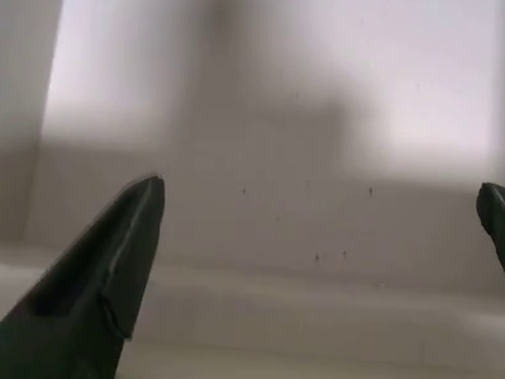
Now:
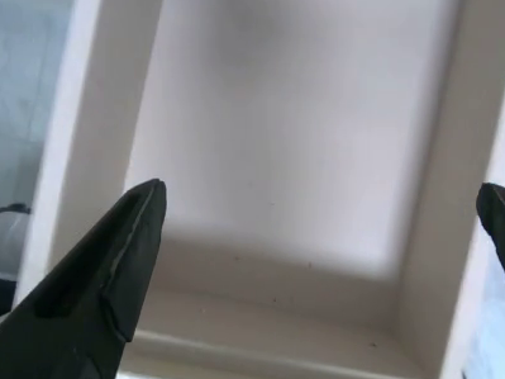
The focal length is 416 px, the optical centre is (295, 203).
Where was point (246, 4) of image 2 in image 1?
[196, 53]
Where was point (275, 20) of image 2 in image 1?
[245, 74]
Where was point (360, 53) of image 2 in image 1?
[389, 111]
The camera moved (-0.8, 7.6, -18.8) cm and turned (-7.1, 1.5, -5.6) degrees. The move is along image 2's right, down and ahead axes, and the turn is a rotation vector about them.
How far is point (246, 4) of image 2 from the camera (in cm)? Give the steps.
Match in image 1: (196, 53)
Lens distortion: small
Corrected for the turn = (196, 53) rotated by (7.1, -1.5, 5.6) degrees = (197, -20)
Shift in x = 197 - 246 = -49 px
Pixels from centre = 197 - 295 = -98 px
Depth = (focal length * move right - pixels from centre * move ahead) / shift = (416 * (-0.8) - (-98) * (-18.8)) / (-49) = (-332.8 - 1842.4) / (-49) = -2175.2 / (-49) = 44.4 cm
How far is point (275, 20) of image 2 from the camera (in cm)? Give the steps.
Match in image 1: (245, 74)
Lens distortion: small
Corrected for the turn = (245, 74) rotated by (7.1, -1.5, 5.6) degrees = (247, 9)
Shift in x = 247 - 275 = -28 px
Pixels from centre = 247 - 295 = -48 px
Depth = (focal length * move right - pixels from centre * move ahead) / shift = (416 * (-0.8) - (-48) * (-18.8)) / (-28) = (-332.8 - 902.4) / (-28) = -1235.2 / (-28) = 44.1 cm
